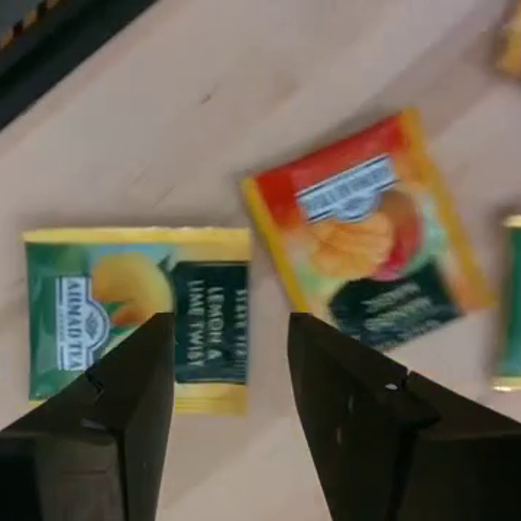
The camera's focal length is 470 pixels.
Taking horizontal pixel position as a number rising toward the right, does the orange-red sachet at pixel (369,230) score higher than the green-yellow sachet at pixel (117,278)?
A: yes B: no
A
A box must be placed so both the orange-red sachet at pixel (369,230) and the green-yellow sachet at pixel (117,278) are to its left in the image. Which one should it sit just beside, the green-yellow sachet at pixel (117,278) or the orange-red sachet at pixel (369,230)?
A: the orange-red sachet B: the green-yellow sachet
A
